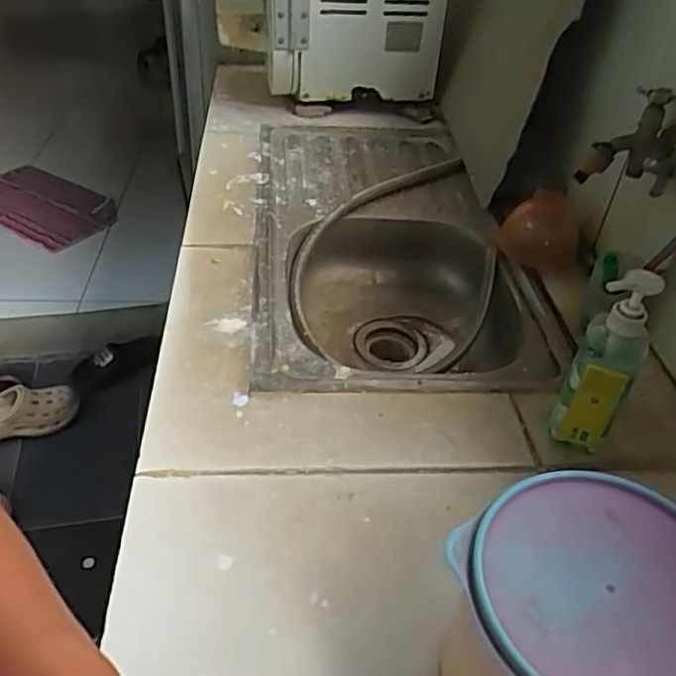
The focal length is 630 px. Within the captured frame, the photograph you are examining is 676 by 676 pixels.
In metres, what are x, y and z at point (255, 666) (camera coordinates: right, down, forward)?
(-0.062, 0.248, 0.479)

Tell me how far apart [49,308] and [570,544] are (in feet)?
6.106

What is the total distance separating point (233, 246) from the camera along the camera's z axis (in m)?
0.919

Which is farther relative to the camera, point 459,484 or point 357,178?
point 357,178

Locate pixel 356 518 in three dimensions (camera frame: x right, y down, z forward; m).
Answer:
(0.017, 0.167, 0.586)

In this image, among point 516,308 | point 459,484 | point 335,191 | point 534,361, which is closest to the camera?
point 459,484

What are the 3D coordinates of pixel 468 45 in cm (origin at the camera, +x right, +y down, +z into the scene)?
(26.6, -59.7, 129.4)

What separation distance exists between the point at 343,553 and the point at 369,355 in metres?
0.448

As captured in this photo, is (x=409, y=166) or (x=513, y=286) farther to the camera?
(x=409, y=166)

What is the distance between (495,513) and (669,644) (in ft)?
0.383

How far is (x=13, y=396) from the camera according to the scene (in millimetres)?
1705

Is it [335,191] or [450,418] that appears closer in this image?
[450,418]

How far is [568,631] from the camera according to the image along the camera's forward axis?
1.183ft

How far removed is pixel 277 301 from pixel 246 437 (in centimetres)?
23.7

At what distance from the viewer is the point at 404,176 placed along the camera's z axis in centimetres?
110.7

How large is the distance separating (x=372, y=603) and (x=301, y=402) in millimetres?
234

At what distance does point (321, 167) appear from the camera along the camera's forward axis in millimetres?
1146

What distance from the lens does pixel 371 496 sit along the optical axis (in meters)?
0.605

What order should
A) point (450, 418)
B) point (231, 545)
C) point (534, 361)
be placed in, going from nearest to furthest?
1. point (231, 545)
2. point (450, 418)
3. point (534, 361)

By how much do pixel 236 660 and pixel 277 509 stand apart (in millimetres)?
137

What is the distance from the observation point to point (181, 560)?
536mm

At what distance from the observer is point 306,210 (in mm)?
1025

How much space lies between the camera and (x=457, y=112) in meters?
1.292
